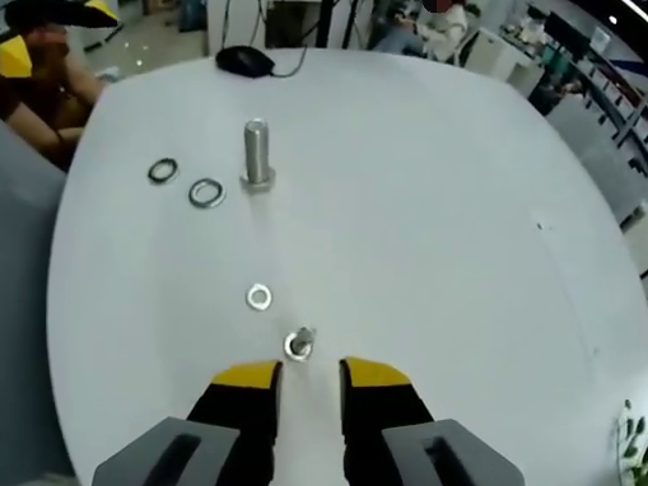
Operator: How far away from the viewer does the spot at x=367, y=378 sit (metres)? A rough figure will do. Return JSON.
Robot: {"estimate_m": 0.09}
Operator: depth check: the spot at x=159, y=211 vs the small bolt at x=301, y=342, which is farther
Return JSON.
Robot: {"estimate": "spot at x=159, y=211"}
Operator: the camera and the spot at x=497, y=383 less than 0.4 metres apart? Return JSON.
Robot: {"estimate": true}
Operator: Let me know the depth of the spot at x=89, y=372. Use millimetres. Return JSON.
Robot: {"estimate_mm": 134}
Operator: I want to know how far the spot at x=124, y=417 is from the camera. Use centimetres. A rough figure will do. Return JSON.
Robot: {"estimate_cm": 13}
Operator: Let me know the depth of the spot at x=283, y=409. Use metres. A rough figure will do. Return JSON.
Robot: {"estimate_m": 0.16}
